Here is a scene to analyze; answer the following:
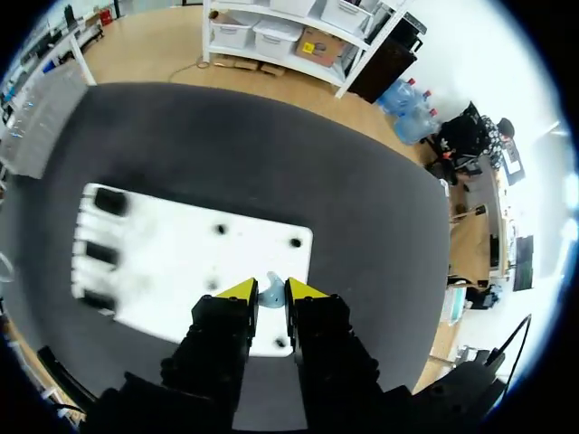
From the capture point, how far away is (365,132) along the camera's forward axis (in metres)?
1.302

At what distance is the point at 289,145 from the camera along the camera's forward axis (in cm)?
24.1

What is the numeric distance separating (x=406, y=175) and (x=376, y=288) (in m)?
0.209

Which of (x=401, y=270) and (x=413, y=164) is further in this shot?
(x=413, y=164)

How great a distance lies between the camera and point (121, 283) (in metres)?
0.151

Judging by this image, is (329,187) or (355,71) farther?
(355,71)

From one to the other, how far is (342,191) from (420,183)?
20.3 centimetres

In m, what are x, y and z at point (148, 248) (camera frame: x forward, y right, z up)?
(0.169, -0.139, -0.040)

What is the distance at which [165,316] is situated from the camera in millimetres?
158

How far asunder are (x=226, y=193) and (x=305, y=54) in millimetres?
1512

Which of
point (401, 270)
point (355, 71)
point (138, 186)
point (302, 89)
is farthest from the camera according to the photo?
point (302, 89)

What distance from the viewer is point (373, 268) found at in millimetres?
233

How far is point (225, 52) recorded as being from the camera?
1.030 metres

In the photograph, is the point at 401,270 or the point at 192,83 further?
the point at 192,83

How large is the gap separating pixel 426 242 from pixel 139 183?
1.507ft

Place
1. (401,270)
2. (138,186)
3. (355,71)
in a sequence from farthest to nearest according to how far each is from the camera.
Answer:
(355,71) > (401,270) > (138,186)

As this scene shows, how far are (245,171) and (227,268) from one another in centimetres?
11.3

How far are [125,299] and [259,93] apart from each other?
1372mm

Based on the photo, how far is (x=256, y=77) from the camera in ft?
3.911

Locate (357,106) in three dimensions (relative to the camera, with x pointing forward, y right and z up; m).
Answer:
(1.359, 0.681, 0.900)

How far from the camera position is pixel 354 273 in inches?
8.86

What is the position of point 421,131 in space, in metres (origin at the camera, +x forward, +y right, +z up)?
(1.187, 1.216, 0.679)

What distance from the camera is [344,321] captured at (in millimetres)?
70
